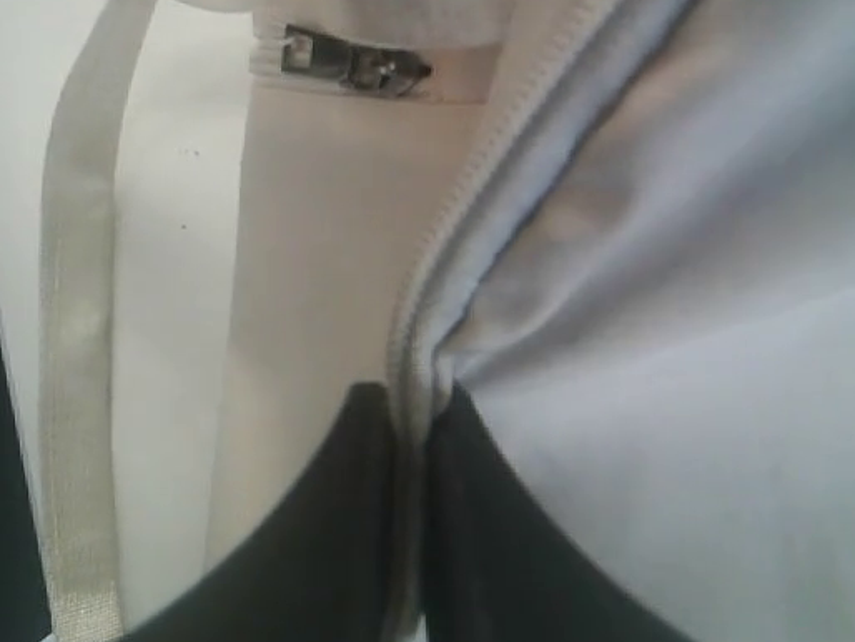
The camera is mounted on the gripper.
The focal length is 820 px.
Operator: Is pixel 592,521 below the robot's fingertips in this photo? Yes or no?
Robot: yes
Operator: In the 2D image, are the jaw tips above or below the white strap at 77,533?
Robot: above
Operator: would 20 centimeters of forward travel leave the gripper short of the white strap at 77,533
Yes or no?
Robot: no
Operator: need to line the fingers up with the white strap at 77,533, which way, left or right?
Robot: left
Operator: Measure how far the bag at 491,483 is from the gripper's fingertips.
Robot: about 1.3 inches
